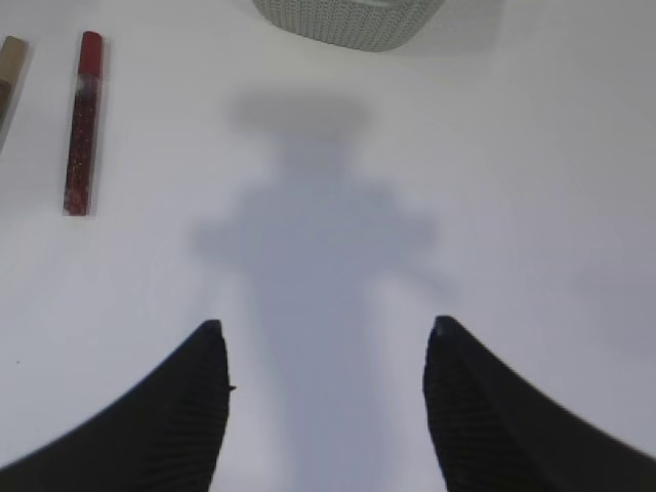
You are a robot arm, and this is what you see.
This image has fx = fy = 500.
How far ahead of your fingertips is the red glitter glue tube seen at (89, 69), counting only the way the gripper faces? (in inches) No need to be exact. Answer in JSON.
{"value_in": 11}

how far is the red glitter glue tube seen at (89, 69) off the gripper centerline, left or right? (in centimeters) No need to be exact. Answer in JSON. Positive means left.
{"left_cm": 16}

